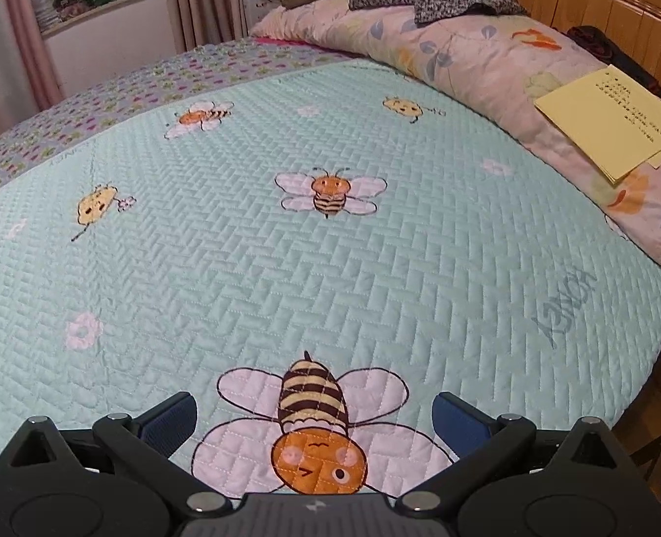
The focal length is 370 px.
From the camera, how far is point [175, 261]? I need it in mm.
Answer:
roughly 386 millimeters
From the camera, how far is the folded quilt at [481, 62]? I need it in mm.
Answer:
roughly 617 millimeters
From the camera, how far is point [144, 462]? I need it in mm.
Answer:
roughly 66 millimeters
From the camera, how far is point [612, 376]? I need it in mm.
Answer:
roughly 274 millimeters
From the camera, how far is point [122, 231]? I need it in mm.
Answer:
roughly 431 millimeters
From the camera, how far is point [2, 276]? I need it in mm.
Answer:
roughly 387 millimeters
